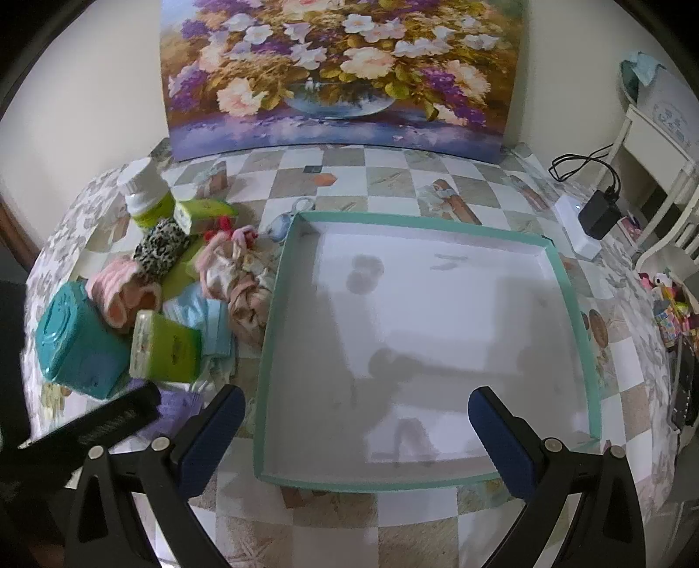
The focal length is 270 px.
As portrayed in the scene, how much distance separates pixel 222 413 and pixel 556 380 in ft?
0.893

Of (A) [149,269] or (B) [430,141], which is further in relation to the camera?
(B) [430,141]

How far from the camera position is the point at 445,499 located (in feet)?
0.514

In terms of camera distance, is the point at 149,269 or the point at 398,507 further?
the point at 149,269

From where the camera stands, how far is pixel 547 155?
0.414m

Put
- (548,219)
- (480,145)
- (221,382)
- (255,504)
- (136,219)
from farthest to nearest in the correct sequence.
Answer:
(480,145) → (548,219) → (136,219) → (221,382) → (255,504)

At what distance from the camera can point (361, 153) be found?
361 millimetres

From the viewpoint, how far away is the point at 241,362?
0.207 m

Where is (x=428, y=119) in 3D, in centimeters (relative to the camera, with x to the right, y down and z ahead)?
(12.0, -30.1, 34.0)

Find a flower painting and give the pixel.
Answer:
[341,74]

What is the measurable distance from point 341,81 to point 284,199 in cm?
21.8

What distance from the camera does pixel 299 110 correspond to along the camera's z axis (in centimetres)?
33.1

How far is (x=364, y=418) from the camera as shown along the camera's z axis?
0.185 metres

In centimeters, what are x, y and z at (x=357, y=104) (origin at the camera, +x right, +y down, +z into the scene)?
(0.5, -31.2, 32.7)

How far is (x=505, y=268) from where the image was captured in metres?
0.260

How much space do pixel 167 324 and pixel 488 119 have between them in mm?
512

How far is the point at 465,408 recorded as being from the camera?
7.47 inches

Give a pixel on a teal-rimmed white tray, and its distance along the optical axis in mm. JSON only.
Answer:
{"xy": [568, 302], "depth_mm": 222}

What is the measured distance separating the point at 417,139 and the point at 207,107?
35.7 cm
